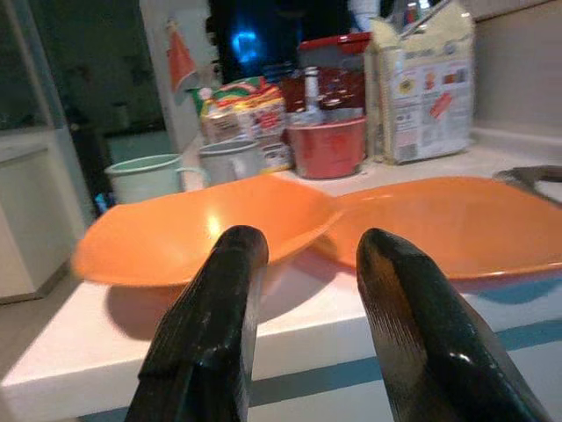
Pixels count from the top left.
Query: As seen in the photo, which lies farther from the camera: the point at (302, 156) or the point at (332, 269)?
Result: I think the point at (302, 156).
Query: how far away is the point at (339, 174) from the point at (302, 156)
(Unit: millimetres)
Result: ~63 mm
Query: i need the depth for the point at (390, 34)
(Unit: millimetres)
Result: That's 543 mm.
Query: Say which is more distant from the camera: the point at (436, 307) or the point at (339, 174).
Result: the point at (339, 174)
